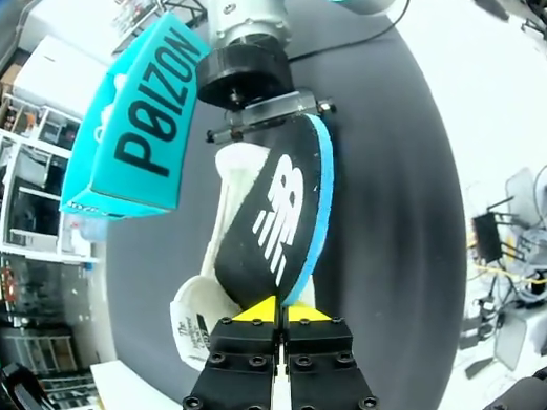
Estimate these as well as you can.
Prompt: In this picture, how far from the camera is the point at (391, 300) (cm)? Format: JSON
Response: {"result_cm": 18.8}

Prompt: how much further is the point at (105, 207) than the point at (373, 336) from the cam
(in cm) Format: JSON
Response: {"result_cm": 10.4}

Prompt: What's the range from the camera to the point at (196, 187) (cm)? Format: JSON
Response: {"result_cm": 33.2}

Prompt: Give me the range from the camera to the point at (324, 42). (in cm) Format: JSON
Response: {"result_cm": 29.0}

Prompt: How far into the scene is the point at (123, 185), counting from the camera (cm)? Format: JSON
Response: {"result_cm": 25.4}

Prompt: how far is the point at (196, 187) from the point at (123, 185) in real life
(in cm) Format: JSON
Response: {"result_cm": 11.7}

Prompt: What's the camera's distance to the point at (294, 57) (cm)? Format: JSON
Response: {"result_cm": 30.9}

